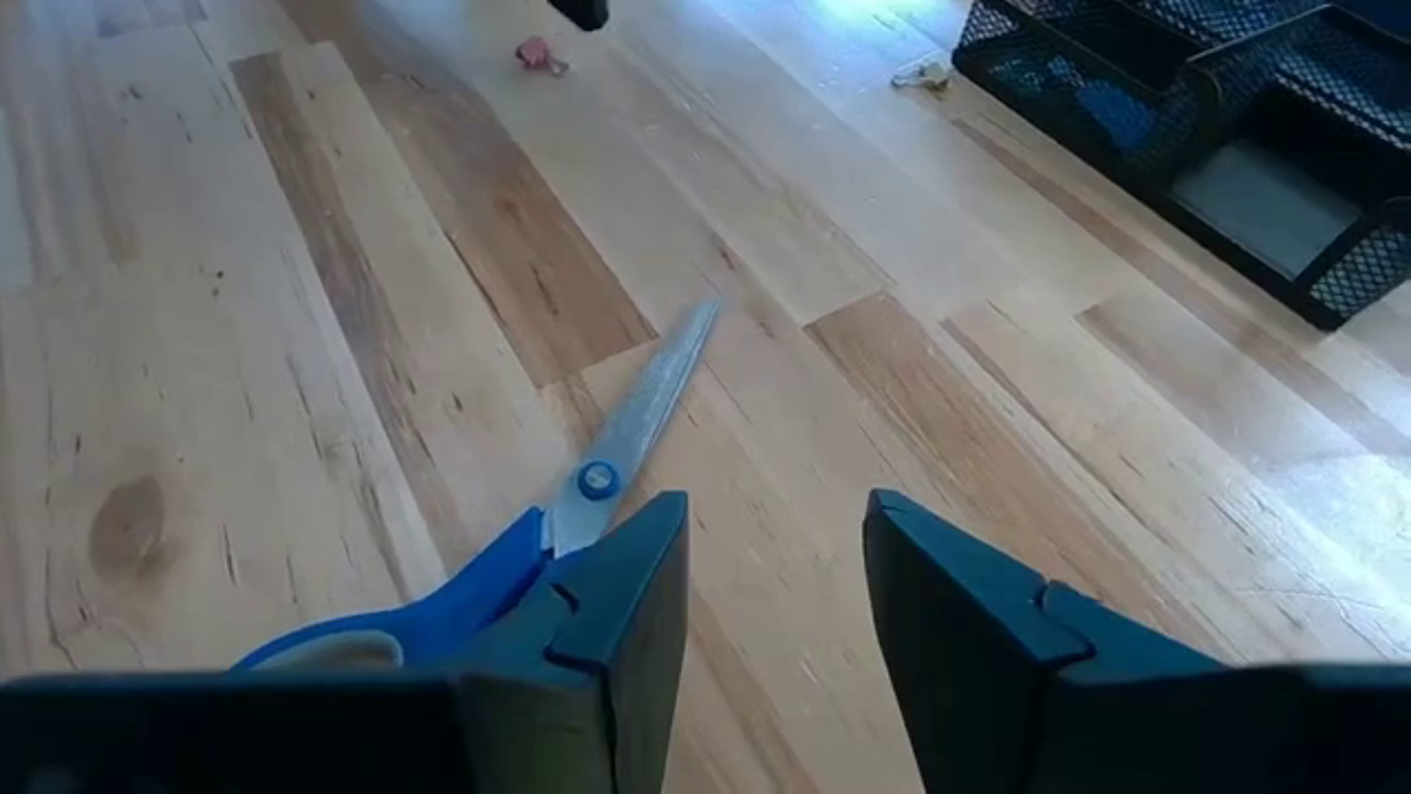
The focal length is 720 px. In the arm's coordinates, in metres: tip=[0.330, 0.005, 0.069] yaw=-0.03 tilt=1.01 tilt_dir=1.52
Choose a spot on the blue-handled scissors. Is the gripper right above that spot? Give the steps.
Blue-handled scissors: at (413, 636)
Going straight down, the gripper lands at: (748, 681)
Error right in the picture ≈ -0.079 m
Error up in the picture ≈ 0.007 m
Picture right, in the arm's axes = (cos(yaw), sin(yaw)) = (cos(-0.03), sin(-0.03)) = (1.000, -0.030)
Picture up, in the arm's axes = (-sin(yaw), cos(yaw)) = (0.030, 1.000)
Move = error right × picture right + error up × picture up = -0.079 × (1.000, -0.030) + 0.007 × (0.030, 1.000) = (-0.079, 0.009) m
Target = tip + move = (0.330, 0.005) + (-0.079, 0.009) = (0.251, 0.014) m
Distance to move = √((-0.079)² + 0.009²) = 0.080 m
Lined up (within 0.02 m)? 0.080 ≥ 0.02, so no
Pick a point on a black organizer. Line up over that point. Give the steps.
Black organizer: at (1257, 84)
Going straight down, the gripper lands at: (748, 681)
Error right in the picture ≈ 0.232 m
Error up in the picture ≈ 0.255 m
Picture right, in the arm's axes = (cos(yaw), sin(yaw)) = (cos(-0.03), sin(-0.03)) = (1.000, -0.030)
Picture up, in the arm's axes = (-sin(yaw), cos(yaw)) = (0.030, 1.000)
Move = error right × picture right + error up × picture up = 0.232 × (1.000, -0.030) + 0.255 × (0.030, 1.000) = (0.240, 0.248) m
Target = tip + move = (0.330, 0.005) + (0.240, 0.248) = (0.570, 0.253) m
Distance to move = √(0.240² + 0.248²) = 0.345 m
Lined up before moving (within 0.02 m)? 0.345 ≥ 0.02, so no
